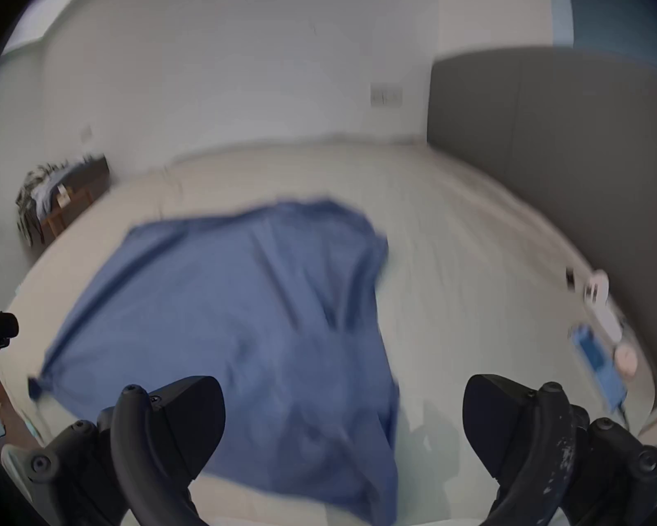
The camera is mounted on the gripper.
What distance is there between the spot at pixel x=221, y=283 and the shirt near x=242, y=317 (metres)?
Roughly 0.087 m.
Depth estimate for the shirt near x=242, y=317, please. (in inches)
Roughly 11.4 in.
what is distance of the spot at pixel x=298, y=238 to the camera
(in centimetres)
About 40.0 cm from the camera.
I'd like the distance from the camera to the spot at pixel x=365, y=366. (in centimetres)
I'd estimate 23.0 cm.
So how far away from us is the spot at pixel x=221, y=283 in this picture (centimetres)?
The depth is 34.4 cm.
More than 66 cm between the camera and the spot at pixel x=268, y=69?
Yes
